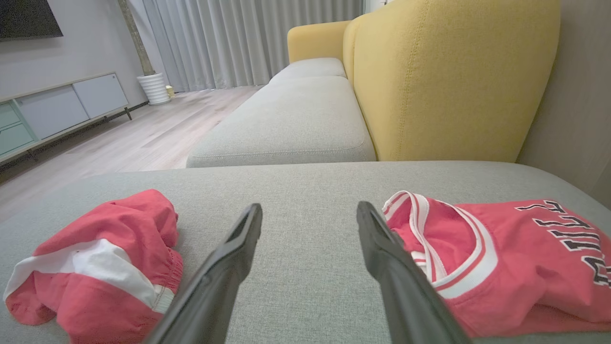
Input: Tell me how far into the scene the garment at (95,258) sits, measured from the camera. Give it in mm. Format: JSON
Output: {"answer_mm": 192}
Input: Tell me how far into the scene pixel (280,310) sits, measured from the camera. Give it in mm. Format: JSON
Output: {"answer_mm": 223}
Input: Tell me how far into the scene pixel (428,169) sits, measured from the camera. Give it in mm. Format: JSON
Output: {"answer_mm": 426}
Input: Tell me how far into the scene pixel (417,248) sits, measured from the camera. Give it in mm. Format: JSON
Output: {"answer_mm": 239}
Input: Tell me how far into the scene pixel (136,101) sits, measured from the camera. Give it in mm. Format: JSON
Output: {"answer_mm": 3009}
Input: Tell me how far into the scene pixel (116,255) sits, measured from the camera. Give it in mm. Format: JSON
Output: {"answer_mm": 196}
